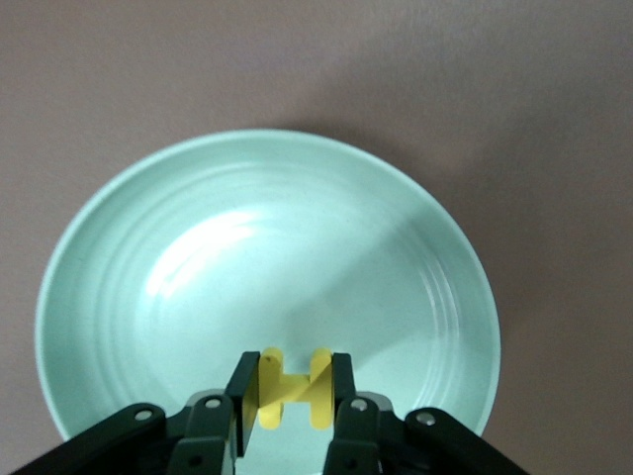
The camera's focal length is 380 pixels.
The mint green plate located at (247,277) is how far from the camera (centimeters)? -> 18.1 cm
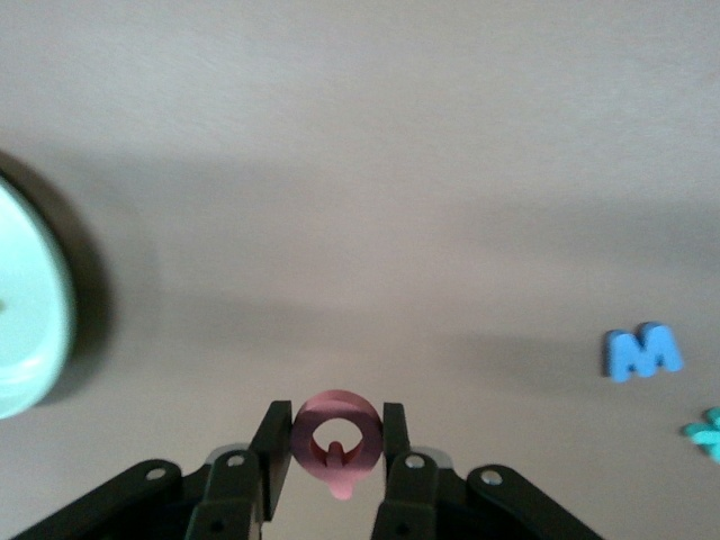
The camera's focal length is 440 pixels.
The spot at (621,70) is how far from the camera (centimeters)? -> 22.3 cm
